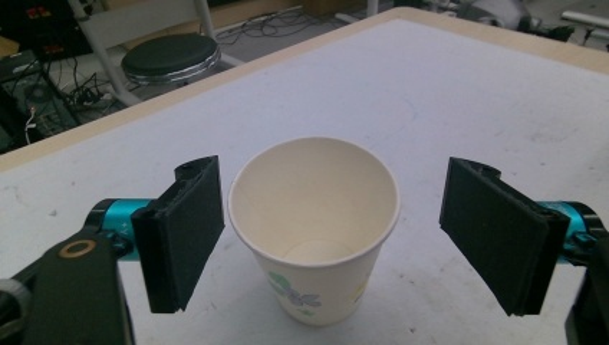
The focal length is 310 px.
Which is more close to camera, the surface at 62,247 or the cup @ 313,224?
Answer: surface at 62,247
